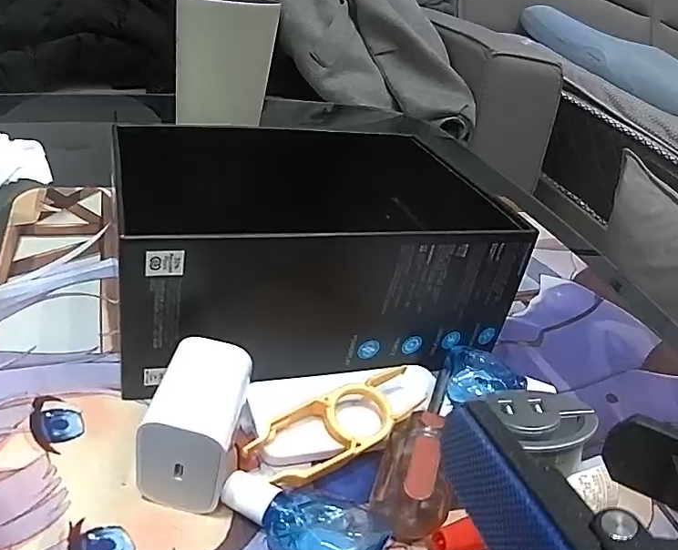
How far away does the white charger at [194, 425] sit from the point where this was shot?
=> 0.151 metres.
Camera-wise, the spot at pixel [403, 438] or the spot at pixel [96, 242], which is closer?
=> The spot at pixel [403, 438].
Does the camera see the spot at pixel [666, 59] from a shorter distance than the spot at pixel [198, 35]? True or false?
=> False.
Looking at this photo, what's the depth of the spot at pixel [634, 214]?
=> 0.762 metres.
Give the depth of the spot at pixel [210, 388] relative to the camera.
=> 0.166 metres.
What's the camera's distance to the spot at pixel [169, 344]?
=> 0.196 metres.
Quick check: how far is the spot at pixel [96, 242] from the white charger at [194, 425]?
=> 0.184 metres.
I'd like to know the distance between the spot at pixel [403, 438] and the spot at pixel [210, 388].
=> 0.073 metres.
